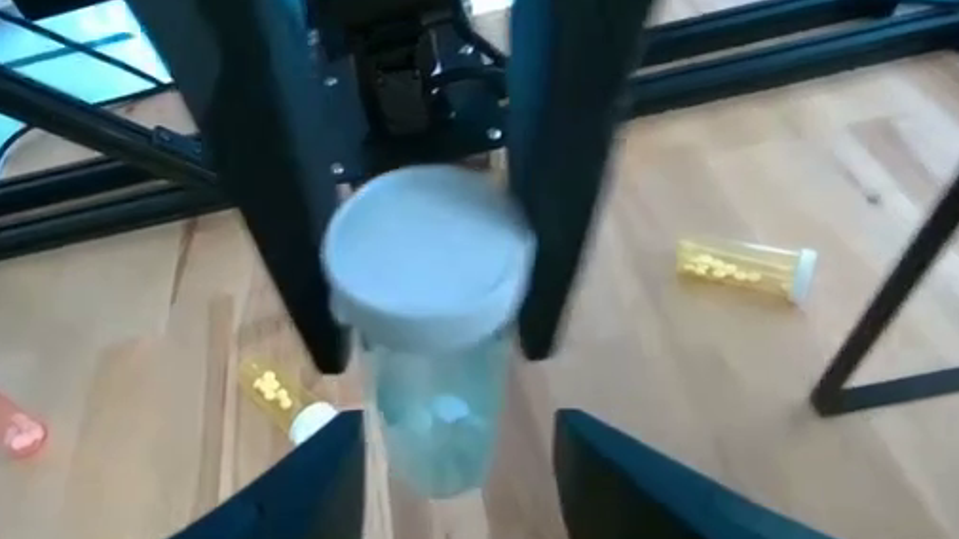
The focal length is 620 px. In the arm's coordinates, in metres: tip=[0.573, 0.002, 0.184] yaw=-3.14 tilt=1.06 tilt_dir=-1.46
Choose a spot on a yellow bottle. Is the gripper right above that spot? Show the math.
Yellow bottle: at (747, 264)
Spot straight below the gripper: (469, 435)
Error right in the picture ≈ 0.143 m
Error up in the picture ≈ 0.186 m
Picture right, in the arm's axes = (cos(yaw), sin(yaw)) = (cos(-3.14), sin(-3.14)) = (-1.000, -0.002)
Picture up, in the arm's axes = (-sin(yaw), cos(yaw)) = (0.002, -1.000)
Move = error right * picture right + error up * picture up = 0.143 * (-1.000, -0.002) + 0.186 * (0.002, -1.000) = (-0.143, -0.186) m
Goal = tip + move = (0.573, 0.002) + (-0.143, -0.186) = (0.430, -0.184) m
Distance to move = sqrt((-0.143)^2 + (-0.186)^2) = 0.235 m
Lined up (within 0.02 m)? 0.235 >= 0.02, so no
